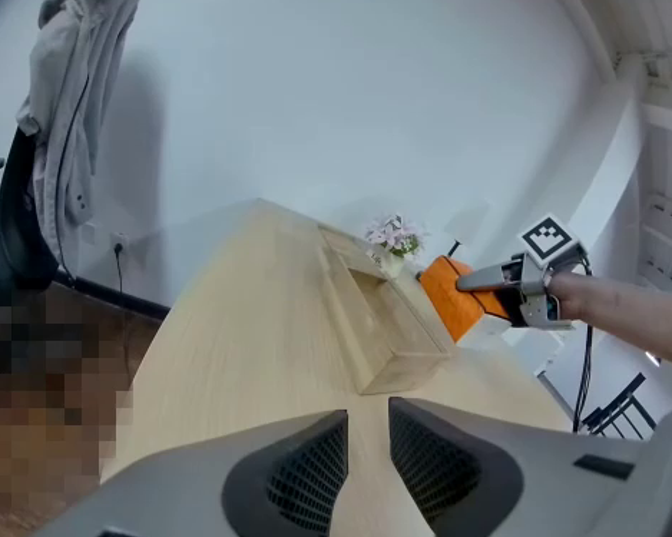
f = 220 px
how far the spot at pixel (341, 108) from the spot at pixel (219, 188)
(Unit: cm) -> 52.4 centimeters
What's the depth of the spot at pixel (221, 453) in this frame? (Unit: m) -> 0.056 meters
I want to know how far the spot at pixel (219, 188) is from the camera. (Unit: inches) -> 30.2 inches
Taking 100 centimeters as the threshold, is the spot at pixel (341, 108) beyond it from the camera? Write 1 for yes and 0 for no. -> 0
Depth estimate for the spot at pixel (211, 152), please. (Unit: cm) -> 70.6 centimeters
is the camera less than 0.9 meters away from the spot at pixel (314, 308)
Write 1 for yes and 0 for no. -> 1
